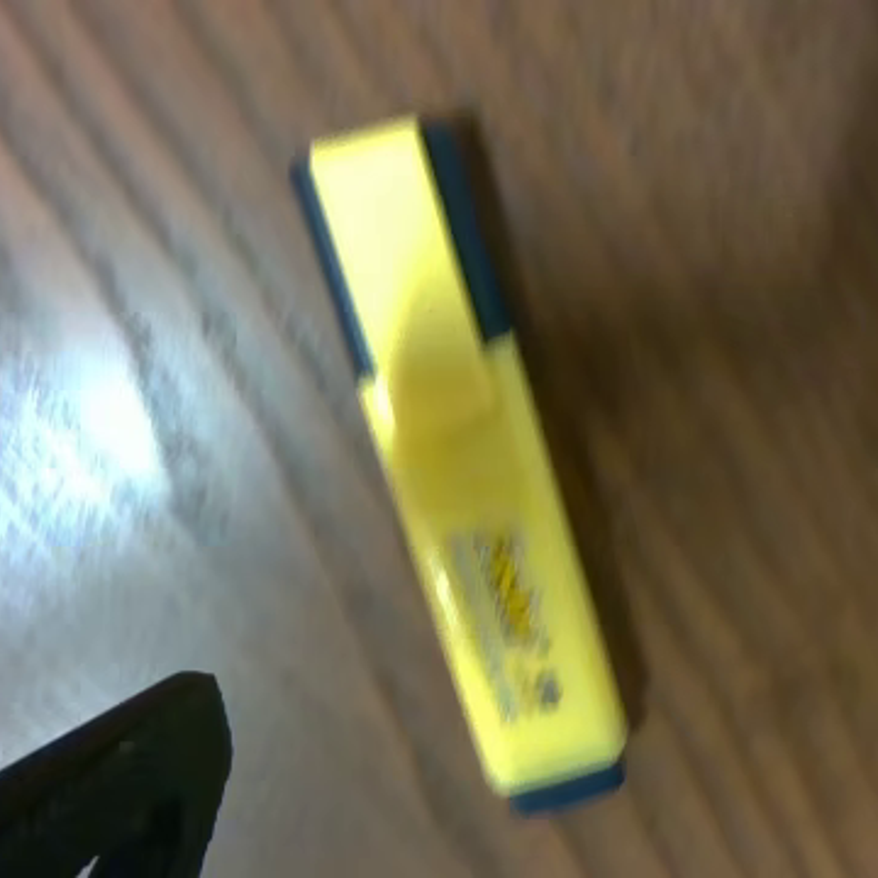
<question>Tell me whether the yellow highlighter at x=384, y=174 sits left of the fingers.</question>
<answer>Yes</answer>
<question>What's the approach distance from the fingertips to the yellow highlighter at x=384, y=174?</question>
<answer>Along the gripper's pointing direction, the yellow highlighter at x=384, y=174 lies ahead of the fingertips by 44 millimetres.</answer>
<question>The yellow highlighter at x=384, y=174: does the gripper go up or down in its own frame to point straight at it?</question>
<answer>For pointing at the yellow highlighter at x=384, y=174, the required vertical shift in the tool frame is up.</answer>
